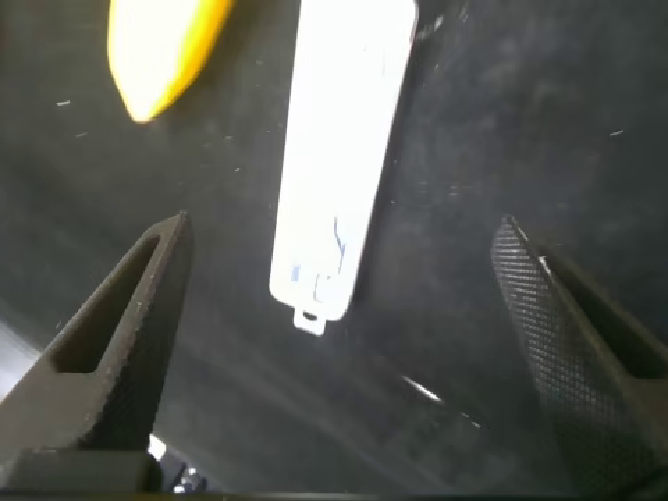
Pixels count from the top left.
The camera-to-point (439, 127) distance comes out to 15.6 centimeters.
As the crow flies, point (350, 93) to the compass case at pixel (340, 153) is 2.1 centimeters.
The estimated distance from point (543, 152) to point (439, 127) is 3.4 centimeters.
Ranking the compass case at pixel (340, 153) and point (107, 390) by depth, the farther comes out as the compass case at pixel (340, 153).
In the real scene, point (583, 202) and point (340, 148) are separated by 8.2 centimeters, point to point.
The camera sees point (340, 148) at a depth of 16.5 centimeters.
